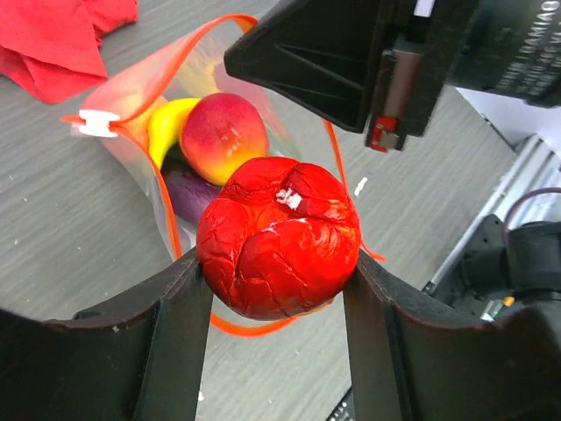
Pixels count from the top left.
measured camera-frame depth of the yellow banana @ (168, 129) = 30.2 cm
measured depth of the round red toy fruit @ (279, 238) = 10.8 cm
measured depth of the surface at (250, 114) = 28.1 cm
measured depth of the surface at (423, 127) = 12.9 cm
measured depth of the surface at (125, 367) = 6.2 cm
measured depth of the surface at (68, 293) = 32.4 cm
